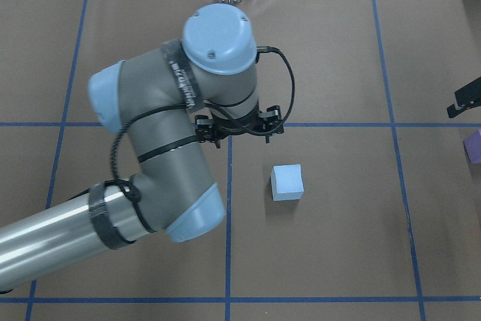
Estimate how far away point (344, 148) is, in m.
0.885
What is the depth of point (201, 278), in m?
0.772
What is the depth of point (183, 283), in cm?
76.5
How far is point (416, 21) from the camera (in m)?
1.020
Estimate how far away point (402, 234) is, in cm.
81.2
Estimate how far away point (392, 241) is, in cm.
80.0
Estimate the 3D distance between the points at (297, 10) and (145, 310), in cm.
85.1
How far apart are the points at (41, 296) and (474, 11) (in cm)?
130.0
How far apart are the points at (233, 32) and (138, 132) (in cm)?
15.0
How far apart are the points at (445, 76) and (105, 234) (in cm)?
92.3
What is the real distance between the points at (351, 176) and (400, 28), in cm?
46.9
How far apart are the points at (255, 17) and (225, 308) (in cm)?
75.2
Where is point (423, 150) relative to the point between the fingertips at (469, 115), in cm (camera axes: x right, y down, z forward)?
0.7, 5.7, 18.8
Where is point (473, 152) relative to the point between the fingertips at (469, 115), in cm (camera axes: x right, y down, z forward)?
11.2, 6.2, 16.4
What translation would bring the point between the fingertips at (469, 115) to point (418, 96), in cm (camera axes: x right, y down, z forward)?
2.0, -8.1, 23.7
